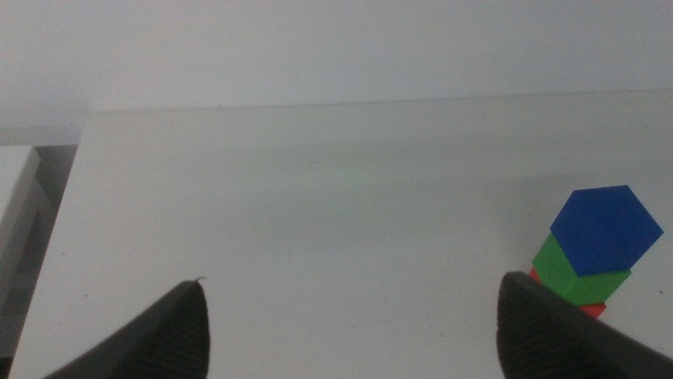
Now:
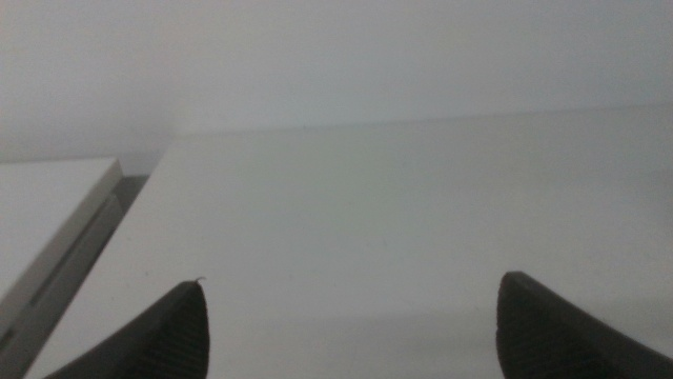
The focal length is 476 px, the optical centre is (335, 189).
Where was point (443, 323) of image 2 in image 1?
[331, 338]
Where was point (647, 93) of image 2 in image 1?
[528, 86]
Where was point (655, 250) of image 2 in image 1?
[493, 264]
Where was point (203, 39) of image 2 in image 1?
[113, 30]
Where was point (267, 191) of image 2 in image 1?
[189, 194]
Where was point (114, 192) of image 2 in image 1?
[36, 177]
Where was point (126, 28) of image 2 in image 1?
[29, 18]
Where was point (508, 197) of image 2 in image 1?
[395, 206]
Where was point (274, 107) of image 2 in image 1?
[192, 91]
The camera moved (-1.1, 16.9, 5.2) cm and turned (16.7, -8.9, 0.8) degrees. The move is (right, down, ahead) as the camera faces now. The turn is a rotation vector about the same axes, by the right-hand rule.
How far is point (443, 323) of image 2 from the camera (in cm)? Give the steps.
Same point in image 1: (331, 338)
Lens distortion: small
Corrected for the turn = (331, 338) rotated by (-16.7, 8.9, -0.8) degrees = (415, 514)
Parallax in y = 514 - 323 = 191 px
Pixels from centre = 514 - 189 = 325 px
Depth = (focal length * move down - pixels from centre * move ahead) / parallax = (476 * 16.9 - 325 * 5.2) / 191 = (8044.4 - 1690) / 191 = 6354.4 / 191 = 33.3 cm
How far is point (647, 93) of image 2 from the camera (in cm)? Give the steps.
Same point in image 1: (528, 86)
Lens distortion: small
Corrected for the turn = (528, 86) rotated by (-16.7, 8.9, -0.8) degrees = (615, 221)
Parallax in y = 221 - 93 = 128 px
Pixels from centre = 221 - 189 = 32 px
Depth = (focal length * move down - pixels from centre * move ahead) / parallax = (476 * 16.9 - 32 * 5.2) / 128 = (8044.4 - 166.4) / 128 = 7878 / 128 = 61.5 cm
